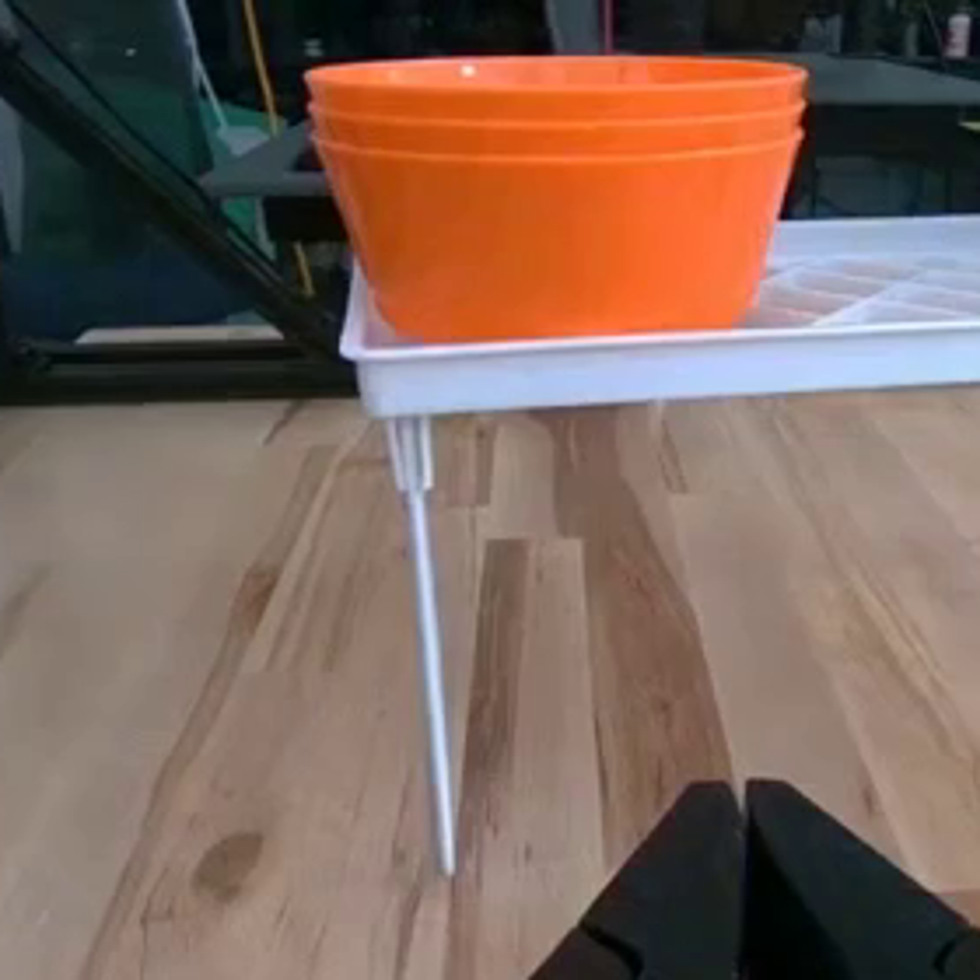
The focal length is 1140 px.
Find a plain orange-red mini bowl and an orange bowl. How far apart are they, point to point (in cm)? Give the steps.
Plain orange-red mini bowl: at (600, 138), depth ≈ 24.8 cm
Orange bowl: at (516, 246), depth ≈ 25.9 cm
Difference in the image plane ≈ 2.8 cm
Depth difference = 25.9 - 24.8 = 1.1 cm
Straight-line distance = sqrt(difference in the image plane^2 + depth difference^2) = sqrt(2.8^2 + 1.1^2) = 3.0 cm
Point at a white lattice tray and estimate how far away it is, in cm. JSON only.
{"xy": [943, 334], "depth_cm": 26.9}
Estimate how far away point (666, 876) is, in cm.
8.1
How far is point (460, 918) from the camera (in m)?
0.31
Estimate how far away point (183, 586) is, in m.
0.49
